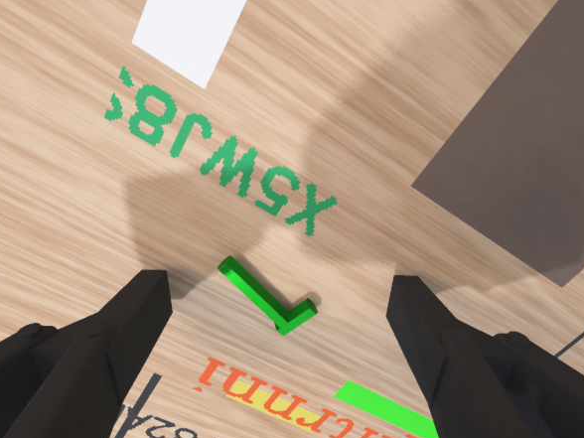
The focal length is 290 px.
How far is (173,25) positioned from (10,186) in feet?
0.26

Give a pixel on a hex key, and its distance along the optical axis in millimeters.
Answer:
(266, 298), 109 millimeters

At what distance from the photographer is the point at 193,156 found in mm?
96

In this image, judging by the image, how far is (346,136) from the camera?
94 millimetres

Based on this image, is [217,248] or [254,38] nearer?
[254,38]

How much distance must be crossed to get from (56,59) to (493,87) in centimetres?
13.0

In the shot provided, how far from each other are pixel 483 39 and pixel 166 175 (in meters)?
0.10

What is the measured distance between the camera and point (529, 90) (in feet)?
0.29

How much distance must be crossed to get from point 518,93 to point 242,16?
3.36 inches

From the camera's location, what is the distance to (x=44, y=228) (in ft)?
0.34

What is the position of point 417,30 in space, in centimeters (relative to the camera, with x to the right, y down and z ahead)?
(3.6, -5.4, 8.3)

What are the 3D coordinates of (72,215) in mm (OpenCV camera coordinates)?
(-78, -1, 103)

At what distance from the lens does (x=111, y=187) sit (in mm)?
99

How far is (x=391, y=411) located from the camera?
0.457 feet

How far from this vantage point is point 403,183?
9.9cm

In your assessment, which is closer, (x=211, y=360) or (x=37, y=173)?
(x=37, y=173)

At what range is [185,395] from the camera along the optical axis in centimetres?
13.5
